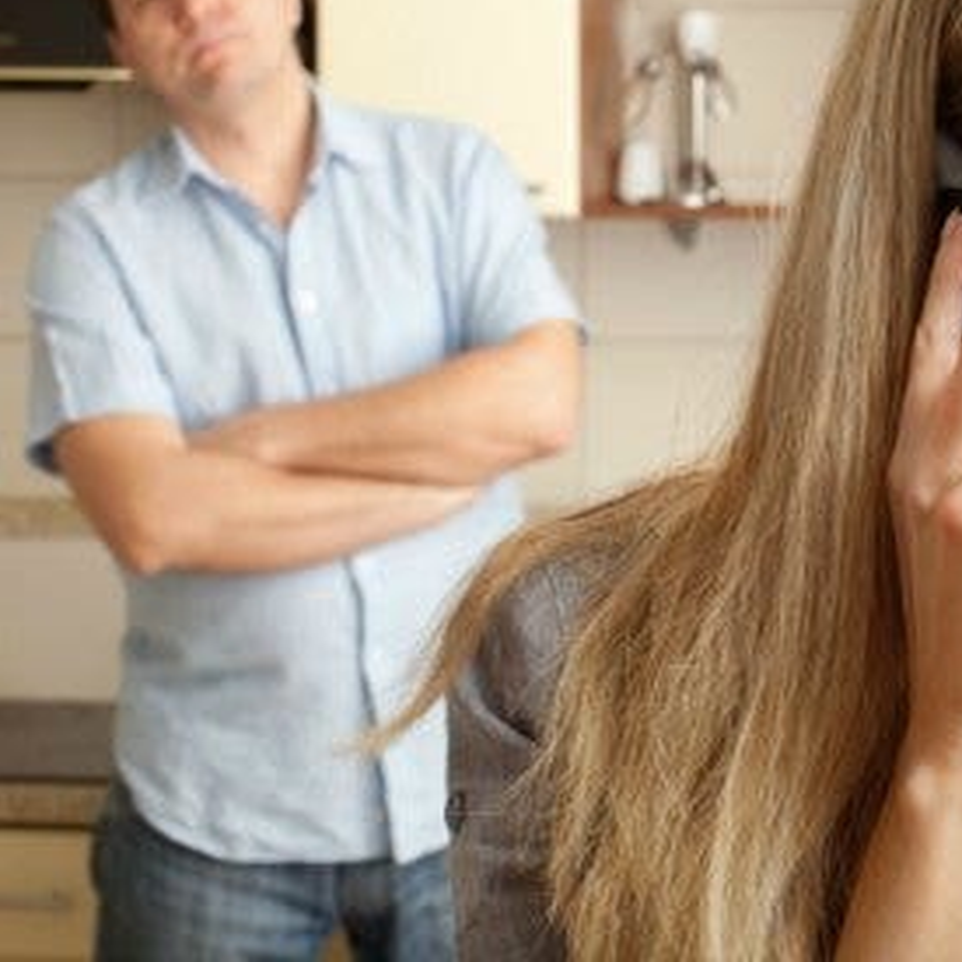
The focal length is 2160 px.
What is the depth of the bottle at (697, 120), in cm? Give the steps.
Opposite edges: (704, 10), (702, 208)
Actual span ≈ 27.0 cm
Apparent span = √((704 − 702)² + (208 − 10)²) = 198 px
Distance from the camera = focal length × actual span ÷ apparent span = 2160 × 27.0 ÷ 198 = 294.5 cm
